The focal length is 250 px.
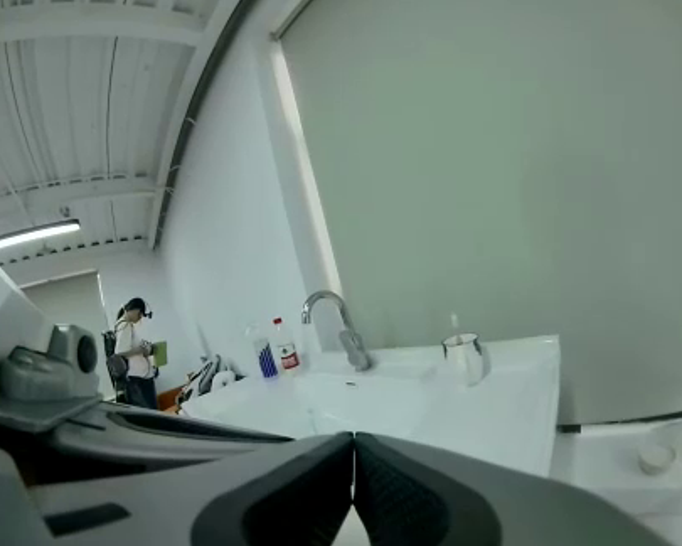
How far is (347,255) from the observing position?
104.6 centimetres

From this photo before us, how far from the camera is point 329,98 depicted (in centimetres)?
102.7

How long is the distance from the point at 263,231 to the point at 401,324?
29.54 inches

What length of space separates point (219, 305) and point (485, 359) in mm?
1770

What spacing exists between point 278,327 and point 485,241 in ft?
2.473

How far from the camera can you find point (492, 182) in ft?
2.125

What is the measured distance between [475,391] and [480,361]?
0.064 meters

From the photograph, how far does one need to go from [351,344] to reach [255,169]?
3.176ft

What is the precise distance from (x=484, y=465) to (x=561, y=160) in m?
0.781

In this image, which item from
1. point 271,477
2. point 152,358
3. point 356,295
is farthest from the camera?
point 152,358

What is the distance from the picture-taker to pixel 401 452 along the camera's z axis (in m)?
0.076

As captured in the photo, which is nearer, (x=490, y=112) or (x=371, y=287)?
(x=490, y=112)

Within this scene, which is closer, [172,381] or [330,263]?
[330,263]

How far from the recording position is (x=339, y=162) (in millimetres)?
1024

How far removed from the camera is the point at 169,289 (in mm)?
3405

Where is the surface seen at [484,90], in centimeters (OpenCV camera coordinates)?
(40.5, -54.9, 61.5)

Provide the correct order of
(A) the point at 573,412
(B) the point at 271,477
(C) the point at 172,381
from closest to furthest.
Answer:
(B) the point at 271,477 < (A) the point at 573,412 < (C) the point at 172,381

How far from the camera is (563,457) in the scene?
45.2 cm

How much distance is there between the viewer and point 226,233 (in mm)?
1506

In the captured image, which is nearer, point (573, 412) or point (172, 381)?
point (573, 412)

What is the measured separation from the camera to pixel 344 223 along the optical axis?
1.042 meters

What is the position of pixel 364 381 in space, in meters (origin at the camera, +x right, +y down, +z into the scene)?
(0.064, 0.297, 0.651)

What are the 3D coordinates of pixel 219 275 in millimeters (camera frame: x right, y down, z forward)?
(-835, 3, 1675)
